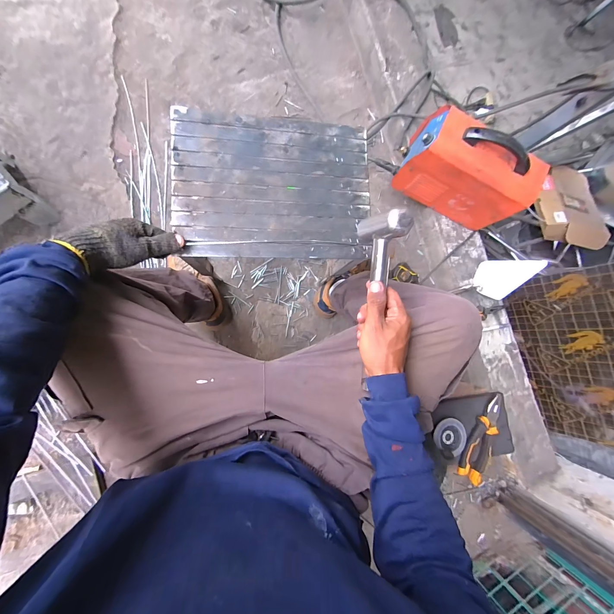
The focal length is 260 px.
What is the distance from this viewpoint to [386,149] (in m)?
0.933

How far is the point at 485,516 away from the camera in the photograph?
0.891 m

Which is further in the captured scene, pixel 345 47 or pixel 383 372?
pixel 345 47

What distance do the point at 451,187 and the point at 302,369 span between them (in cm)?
66.4

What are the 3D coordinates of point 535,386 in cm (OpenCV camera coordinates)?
(81.8, 28.5, 94.1)

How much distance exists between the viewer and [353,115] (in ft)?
3.050

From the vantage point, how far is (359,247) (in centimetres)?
48.2

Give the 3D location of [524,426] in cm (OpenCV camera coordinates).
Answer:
(70.6, 38.7, 85.1)

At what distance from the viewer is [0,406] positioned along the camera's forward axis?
205 mm

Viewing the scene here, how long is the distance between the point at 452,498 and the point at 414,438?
2.748 feet

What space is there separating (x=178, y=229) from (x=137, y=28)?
36.00 inches

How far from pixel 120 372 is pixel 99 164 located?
0.771 metres

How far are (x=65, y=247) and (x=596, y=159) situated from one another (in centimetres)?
179.4

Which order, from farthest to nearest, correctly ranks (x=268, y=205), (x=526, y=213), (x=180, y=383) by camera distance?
(x=526, y=213)
(x=268, y=205)
(x=180, y=383)

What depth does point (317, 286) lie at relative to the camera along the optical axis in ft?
2.831

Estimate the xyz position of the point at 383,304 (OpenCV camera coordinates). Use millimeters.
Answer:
(104, -3, 357)

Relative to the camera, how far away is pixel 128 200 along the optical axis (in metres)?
0.789

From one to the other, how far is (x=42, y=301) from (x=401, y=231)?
1.305 ft

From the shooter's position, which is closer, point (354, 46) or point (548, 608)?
point (548, 608)

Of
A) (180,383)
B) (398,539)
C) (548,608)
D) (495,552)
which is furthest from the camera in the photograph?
(495,552)

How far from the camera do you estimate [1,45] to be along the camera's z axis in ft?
2.504

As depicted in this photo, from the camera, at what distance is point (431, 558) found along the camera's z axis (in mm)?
274

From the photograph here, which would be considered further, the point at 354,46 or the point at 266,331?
the point at 354,46
